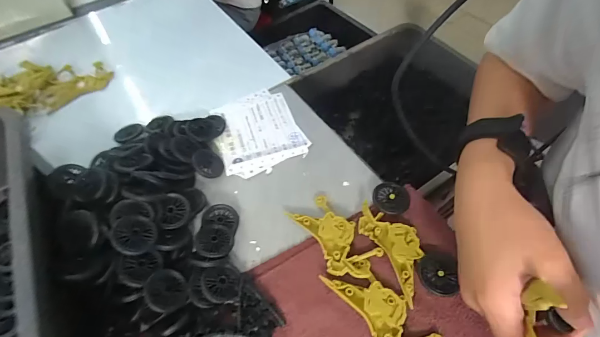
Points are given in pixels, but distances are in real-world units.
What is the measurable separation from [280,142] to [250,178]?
6.3 cm

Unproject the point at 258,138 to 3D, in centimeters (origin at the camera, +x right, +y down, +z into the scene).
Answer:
(-5.3, -3.9, 42.8)

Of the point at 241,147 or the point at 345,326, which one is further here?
the point at 241,147

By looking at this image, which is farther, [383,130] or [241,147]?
[383,130]

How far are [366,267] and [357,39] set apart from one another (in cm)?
105.8

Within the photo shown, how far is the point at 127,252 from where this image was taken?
29.1 centimetres

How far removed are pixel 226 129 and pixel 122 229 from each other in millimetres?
188

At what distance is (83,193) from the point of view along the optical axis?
33.1 centimetres

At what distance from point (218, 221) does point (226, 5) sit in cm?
86.9

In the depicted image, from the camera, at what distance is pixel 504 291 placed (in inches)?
8.31

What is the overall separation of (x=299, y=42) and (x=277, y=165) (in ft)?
2.802

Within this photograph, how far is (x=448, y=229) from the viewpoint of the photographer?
33.3 cm

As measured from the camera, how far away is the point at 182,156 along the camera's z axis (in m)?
0.380

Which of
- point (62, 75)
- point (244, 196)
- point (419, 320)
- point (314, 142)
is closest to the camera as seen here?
point (419, 320)

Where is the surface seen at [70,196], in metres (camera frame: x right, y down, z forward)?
(-0.227, 0.028, 0.327)

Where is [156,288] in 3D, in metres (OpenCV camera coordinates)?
(-0.126, 0.105, 0.290)

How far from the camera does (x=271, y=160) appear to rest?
1.310ft

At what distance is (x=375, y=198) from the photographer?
0.353 meters

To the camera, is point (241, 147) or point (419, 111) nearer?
point (241, 147)

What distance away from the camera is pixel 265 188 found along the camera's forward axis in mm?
380

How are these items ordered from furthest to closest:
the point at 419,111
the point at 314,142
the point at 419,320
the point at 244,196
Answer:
the point at 419,111
the point at 314,142
the point at 244,196
the point at 419,320

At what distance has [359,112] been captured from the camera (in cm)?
75.3

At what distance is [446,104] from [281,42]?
24.52 inches
